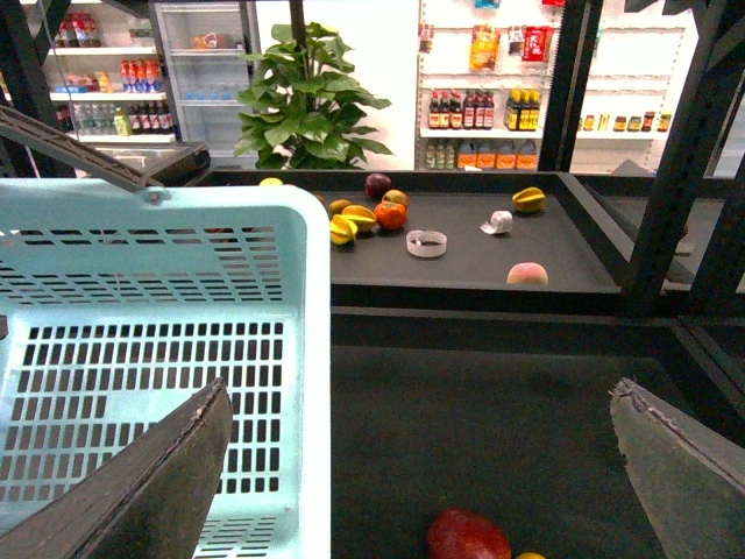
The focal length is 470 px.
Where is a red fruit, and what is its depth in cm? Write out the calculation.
Pixel: (468, 536)
Edges: (427, 533), (503, 533)
Apparent span = 503 - 427 = 76 px
True span: about 8.1 cm
Depth = focal length * true span / apparent span = 470 * 8.1 / 76 = 50.1 cm
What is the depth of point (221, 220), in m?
0.320
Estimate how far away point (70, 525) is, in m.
0.061
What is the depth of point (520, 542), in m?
0.512
